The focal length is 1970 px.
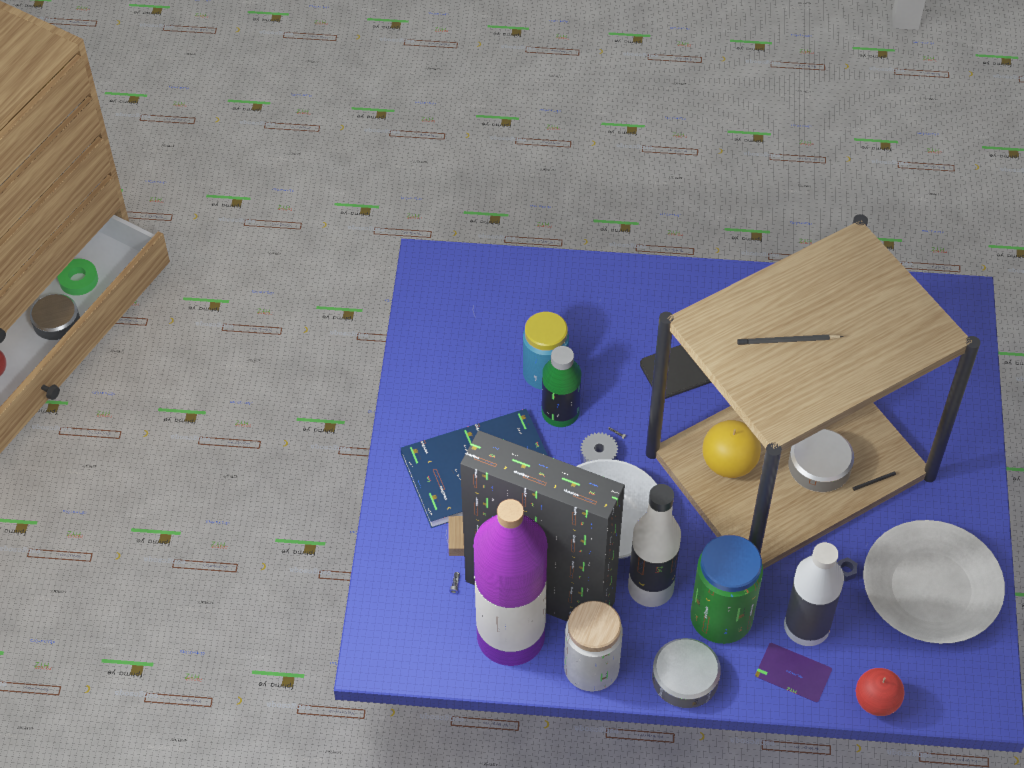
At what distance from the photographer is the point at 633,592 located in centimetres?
255.8

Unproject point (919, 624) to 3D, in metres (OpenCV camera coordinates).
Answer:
(0.526, 0.310, 2.540)

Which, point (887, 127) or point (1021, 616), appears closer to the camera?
point (1021, 616)

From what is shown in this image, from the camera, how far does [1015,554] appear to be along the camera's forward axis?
3308 mm

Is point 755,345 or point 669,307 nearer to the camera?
point 755,345

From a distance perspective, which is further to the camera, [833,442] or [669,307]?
[669,307]

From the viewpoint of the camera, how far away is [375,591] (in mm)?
2578

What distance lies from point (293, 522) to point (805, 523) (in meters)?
1.06

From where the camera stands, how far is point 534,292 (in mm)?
2858

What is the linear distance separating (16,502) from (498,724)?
924 millimetres

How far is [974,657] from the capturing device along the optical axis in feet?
8.27

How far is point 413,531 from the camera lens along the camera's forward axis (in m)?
2.63

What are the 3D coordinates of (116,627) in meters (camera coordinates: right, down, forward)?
(-0.649, 0.400, 3.232)

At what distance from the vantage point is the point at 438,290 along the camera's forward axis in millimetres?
2861

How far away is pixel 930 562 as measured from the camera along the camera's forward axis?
2.60 m

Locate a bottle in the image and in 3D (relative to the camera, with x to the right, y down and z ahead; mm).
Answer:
(561, 388), at (67, 6, 2647)

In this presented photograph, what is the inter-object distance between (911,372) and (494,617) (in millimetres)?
590

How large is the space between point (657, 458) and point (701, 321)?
0.31 m
